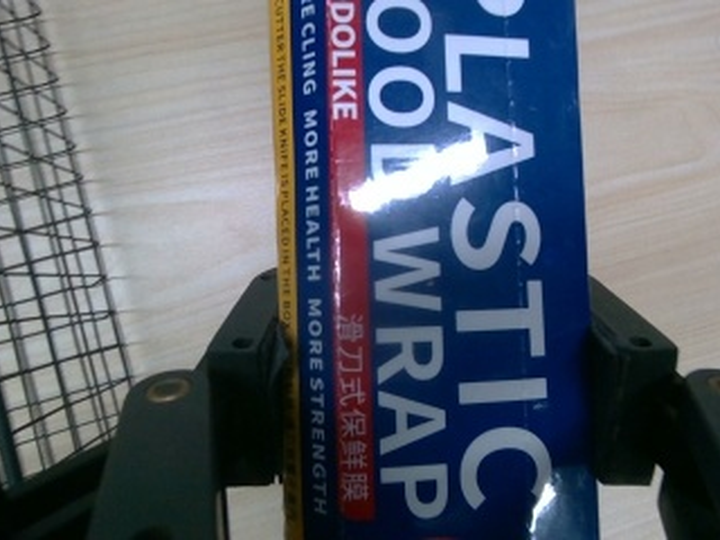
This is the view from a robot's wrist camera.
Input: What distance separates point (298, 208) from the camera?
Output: 76 millimeters
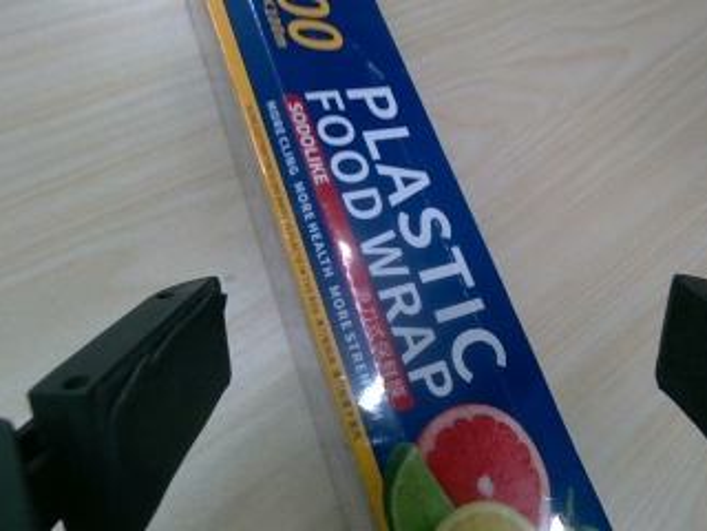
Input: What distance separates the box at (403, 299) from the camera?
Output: 113 millimeters
